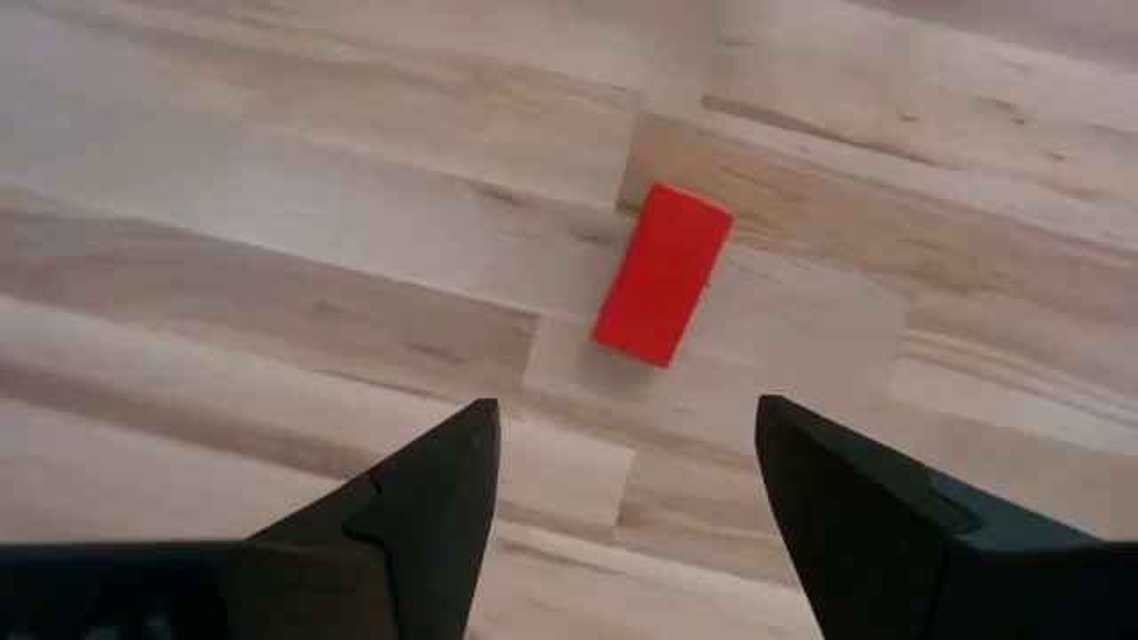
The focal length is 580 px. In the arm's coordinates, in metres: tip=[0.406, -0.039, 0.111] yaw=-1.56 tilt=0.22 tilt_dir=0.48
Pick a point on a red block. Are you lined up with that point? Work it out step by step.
Red block: pixel (662, 272)
Going straight down, the gripper lands at: (636, 326)
Error right in the image ≈ 0.009 m
Error up in the image ≈ 0.020 m
Image right, in the arm's axes = (cos(yaw), sin(yaw)) = (cos(-1.56), sin(-1.56)) = (0.011, -1.000)
Image up, in the arm's axes = (-sin(yaw), cos(yaw)) = (1.000, 0.011)
Move = error right · image right + error up · image up = 0.009 · (0.011, -1.000) + 0.020 · (1.000, 0.011) = (0.020, -0.009) m
Goal = tip + move = (0.406, -0.039) + (0.020, -0.009) = (0.426, -0.048) m
Distance to move = √(0.020² + (-0.009)²) = 0.022 m
Lined up (within 0.02 m)? 0.022 ≥ 0.02, so no
